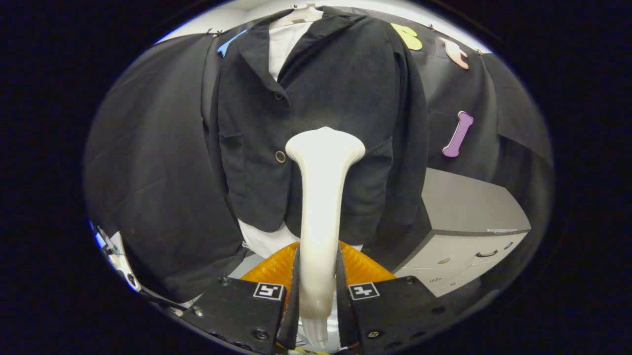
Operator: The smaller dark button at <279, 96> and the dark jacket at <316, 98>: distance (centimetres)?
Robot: 6.4 centimeters.
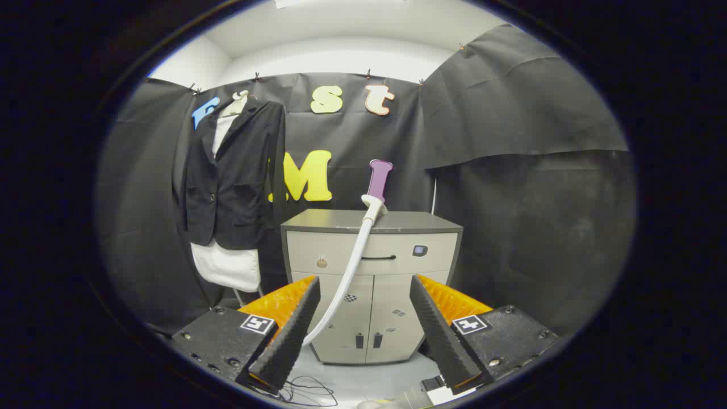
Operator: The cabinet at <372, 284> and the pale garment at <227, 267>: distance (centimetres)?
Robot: 50.2 centimeters.
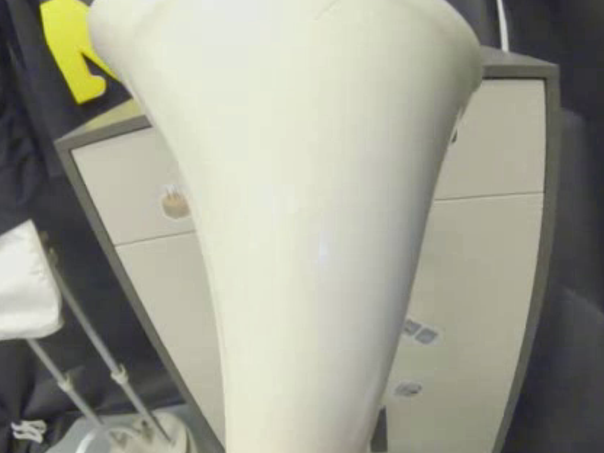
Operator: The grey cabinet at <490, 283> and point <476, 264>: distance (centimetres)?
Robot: 3.5 centimeters.
